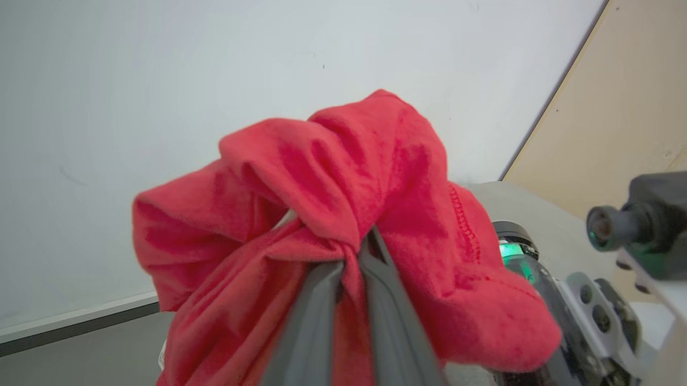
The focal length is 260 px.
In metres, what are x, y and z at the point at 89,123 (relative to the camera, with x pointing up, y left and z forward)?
(0.086, 0.344, 0.355)

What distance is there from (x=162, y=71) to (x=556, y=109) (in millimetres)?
1245

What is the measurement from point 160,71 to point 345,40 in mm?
325

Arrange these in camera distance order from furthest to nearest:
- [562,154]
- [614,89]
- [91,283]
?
[562,154], [614,89], [91,283]

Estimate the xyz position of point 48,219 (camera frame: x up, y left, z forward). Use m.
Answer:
(-0.051, 0.437, 0.379)

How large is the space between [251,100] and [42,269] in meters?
0.44

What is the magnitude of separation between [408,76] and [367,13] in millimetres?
197

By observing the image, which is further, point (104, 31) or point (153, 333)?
point (153, 333)

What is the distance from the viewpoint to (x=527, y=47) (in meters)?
0.84

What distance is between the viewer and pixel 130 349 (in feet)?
1.65

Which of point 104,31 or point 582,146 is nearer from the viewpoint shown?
point 104,31

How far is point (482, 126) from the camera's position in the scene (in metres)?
0.99

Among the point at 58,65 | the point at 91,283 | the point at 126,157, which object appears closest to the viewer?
the point at 58,65

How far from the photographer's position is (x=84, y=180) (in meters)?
0.38

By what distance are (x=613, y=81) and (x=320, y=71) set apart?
99.1 centimetres

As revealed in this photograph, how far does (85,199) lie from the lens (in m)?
0.40

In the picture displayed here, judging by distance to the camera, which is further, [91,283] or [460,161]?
[460,161]

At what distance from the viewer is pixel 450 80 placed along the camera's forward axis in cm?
75.6

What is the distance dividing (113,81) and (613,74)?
4.307 ft

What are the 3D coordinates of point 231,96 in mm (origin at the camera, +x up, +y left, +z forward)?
(150, 182, 444)

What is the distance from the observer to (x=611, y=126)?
2.694 ft

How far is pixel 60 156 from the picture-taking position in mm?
353

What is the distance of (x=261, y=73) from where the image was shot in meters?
0.46
